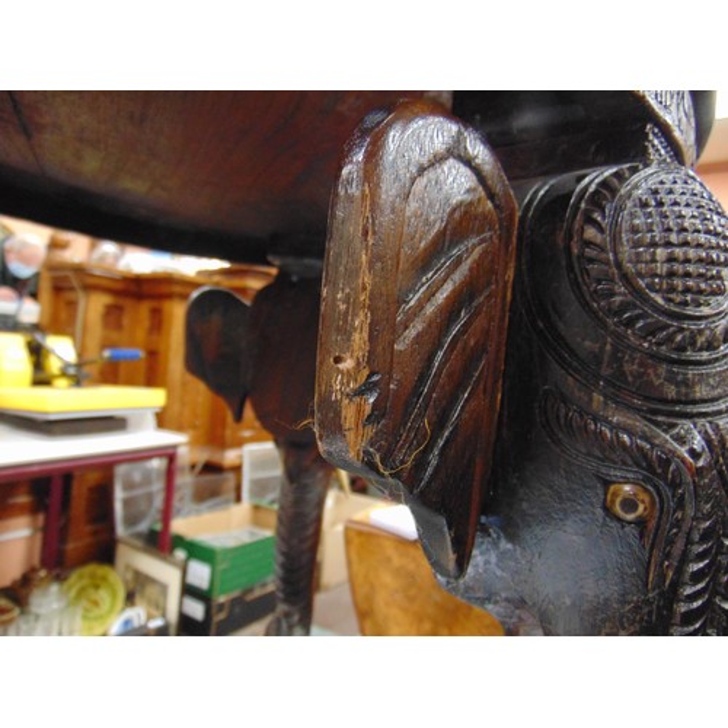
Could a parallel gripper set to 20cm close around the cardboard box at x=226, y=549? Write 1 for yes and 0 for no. 0
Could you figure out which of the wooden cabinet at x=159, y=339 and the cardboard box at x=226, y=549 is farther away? wooden cabinet
